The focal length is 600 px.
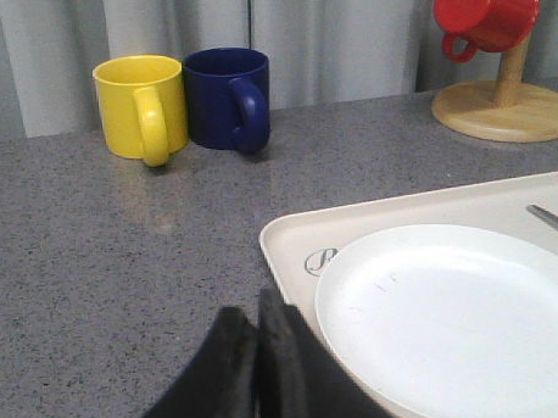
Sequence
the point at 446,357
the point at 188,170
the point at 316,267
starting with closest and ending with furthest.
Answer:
the point at 446,357, the point at 316,267, the point at 188,170

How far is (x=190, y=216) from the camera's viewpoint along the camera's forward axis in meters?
0.51

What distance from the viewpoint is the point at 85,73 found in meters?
0.66

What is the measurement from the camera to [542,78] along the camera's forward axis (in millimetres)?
768

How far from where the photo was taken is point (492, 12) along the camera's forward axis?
1.778 feet

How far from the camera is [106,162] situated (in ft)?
1.95

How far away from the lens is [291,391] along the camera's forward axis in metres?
0.09

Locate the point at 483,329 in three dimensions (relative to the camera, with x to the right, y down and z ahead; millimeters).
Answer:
(129, 77, 387)

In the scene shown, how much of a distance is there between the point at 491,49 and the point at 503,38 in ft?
0.07

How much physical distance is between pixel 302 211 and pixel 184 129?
17.8 cm

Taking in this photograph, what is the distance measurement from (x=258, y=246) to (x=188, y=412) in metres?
0.39

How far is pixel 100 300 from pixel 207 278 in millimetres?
77

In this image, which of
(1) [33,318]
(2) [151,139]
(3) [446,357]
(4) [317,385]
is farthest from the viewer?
(2) [151,139]

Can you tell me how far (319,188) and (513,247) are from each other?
0.585ft

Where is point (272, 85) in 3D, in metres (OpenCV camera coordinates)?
(-0.008, -0.141, 0.685)

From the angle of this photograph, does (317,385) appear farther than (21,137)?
No

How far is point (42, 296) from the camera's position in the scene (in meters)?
0.42

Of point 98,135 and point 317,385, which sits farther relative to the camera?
point 98,135

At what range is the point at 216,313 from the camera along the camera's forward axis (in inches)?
15.92

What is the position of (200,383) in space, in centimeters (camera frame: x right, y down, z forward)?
(-1.2, 2.6, 8.8)

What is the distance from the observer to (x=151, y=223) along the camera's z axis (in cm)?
50.1

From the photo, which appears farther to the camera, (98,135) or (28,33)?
(98,135)

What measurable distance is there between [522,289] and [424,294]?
6.6 cm
